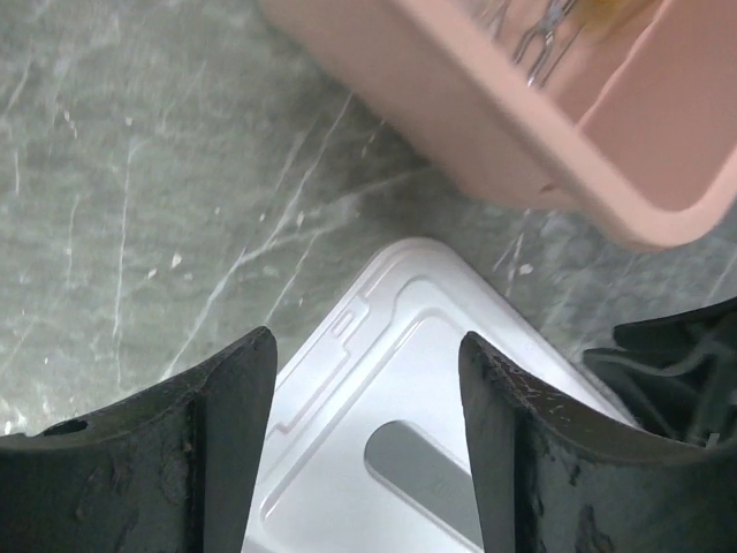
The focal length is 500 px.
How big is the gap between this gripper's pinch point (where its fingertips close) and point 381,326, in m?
0.140

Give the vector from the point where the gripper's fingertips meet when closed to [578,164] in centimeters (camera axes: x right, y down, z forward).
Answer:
(6.5, -5.3, 0.1)

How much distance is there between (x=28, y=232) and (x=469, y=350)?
8.68 inches

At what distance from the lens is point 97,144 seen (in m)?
0.244

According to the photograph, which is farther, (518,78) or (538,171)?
(538,171)

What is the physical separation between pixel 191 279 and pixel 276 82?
0.368 ft

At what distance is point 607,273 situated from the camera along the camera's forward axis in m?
0.328

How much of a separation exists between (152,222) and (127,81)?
0.069 m

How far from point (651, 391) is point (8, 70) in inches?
13.51

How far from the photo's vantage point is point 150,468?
0.071m

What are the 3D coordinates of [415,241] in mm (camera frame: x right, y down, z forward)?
(28, -20, 290)

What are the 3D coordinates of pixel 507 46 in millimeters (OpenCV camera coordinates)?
(84, -139, 297)

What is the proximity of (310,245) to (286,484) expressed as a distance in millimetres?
132

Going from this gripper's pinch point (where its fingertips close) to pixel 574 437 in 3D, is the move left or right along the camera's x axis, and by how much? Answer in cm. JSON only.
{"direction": "right", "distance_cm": 3.0}

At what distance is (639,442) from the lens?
6.7 centimetres

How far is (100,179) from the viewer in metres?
0.245

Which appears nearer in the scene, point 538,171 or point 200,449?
point 200,449

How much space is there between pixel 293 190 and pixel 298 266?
4.1 cm

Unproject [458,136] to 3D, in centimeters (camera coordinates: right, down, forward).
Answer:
(4.0, -6.1, 21.6)

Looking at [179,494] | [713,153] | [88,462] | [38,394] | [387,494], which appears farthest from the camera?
[387,494]

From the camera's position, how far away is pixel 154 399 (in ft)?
0.301

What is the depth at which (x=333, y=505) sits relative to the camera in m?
0.282

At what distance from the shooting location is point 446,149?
0.808 ft

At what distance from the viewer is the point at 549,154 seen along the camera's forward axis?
0.150 metres

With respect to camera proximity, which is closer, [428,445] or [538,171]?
[538,171]

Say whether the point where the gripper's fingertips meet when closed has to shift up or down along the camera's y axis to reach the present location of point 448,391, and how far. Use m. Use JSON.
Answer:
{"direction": "down", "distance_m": 0.051}

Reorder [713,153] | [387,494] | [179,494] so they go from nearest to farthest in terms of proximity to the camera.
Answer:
1. [179,494]
2. [713,153]
3. [387,494]
